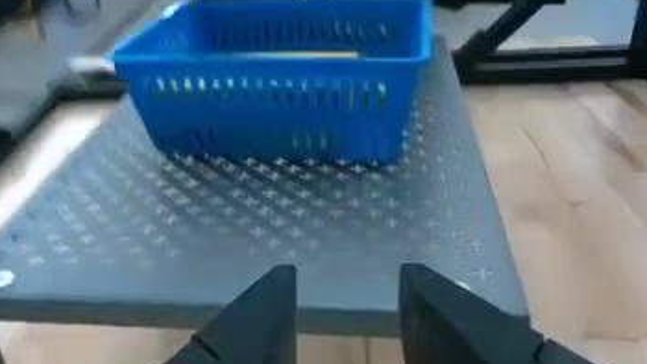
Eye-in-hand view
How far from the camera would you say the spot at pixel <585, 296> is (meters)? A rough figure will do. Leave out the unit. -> 0.41
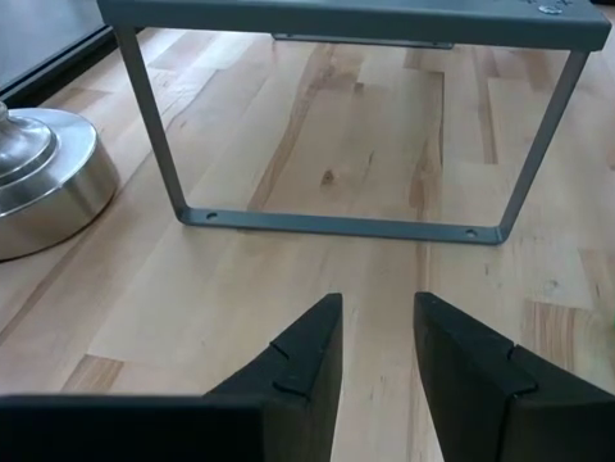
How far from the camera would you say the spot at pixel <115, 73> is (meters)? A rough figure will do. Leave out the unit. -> 0.44
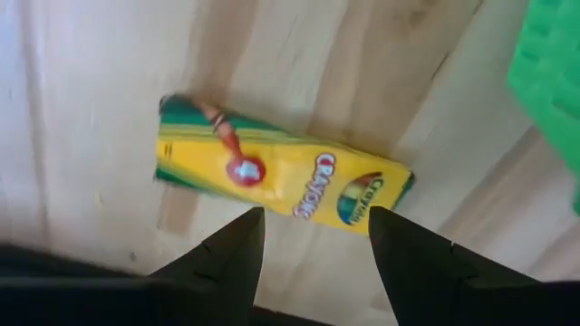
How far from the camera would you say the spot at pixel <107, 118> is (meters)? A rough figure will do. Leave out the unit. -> 0.12
